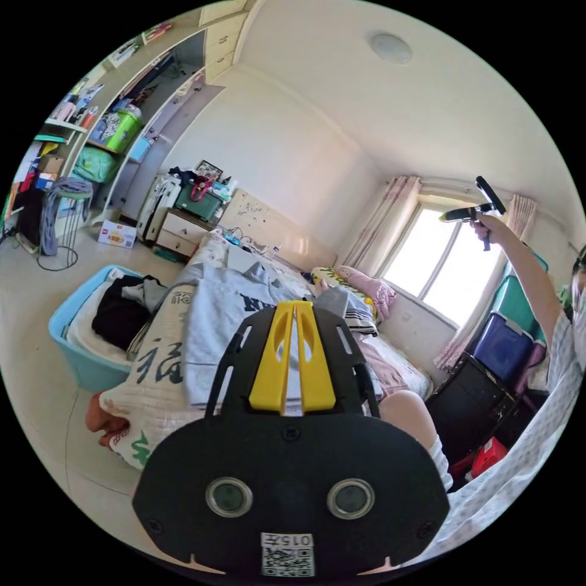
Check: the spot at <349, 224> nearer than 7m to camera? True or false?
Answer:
True.
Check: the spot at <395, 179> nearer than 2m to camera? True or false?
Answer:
False.
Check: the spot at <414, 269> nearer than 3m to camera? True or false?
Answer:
True.
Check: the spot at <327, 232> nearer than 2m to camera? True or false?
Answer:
False.
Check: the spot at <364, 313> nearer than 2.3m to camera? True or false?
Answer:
True.
